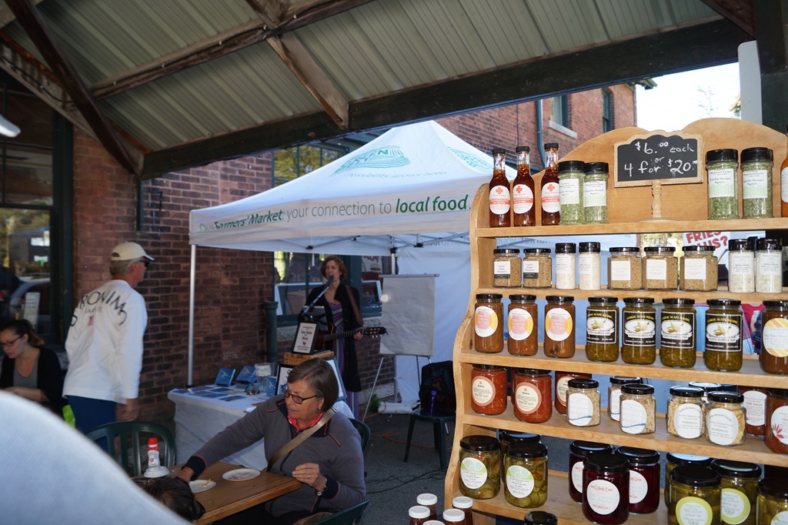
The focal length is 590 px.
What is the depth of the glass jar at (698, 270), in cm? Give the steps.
Opposite edges: (698, 245), (698, 291)
True size ~ 8.9 cm
Apparent size = 291 - 245 = 46 px
Depth = focal length * true size / apparent size = 590 * 8.9 / 46 = 114.2 cm
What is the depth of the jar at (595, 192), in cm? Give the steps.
Opposite edges: (596, 161), (595, 224)
True size ~ 13.2 cm
Apparent size = sqrt((596 - 595)**2 + (224 - 161)**2) = 63 px
Depth = focal length * true size / apparent size = 590 * 13.2 / 63 = 123.6 cm
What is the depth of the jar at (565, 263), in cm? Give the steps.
Opposite edges: (565, 242), (565, 289)
True size ~ 9.9 cm
Apparent size = 289 - 242 = 47 px
Depth = focal length * true size / apparent size = 590 * 9.9 / 47 = 124.3 cm
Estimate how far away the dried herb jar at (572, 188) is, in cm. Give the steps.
Opposite edges: (571, 160), (571, 224)
True size ~ 13.3 cm
Apparent size = 224 - 160 = 64 px
Depth = focal length * true size / apparent size = 590 * 13.3 / 64 = 122.6 cm
